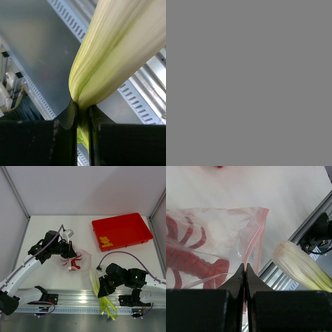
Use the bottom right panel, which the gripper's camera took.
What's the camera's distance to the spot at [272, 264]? Approx. 17.5 in.
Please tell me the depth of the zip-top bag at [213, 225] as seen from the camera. Approx. 14.1 in.
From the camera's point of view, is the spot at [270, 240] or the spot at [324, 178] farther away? The spot at [324, 178].
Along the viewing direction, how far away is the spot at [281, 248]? Approx. 10.3 in.
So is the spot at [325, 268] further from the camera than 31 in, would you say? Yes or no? No.
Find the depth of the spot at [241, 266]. Approx. 5.2 in.
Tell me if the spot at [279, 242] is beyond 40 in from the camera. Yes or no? No.
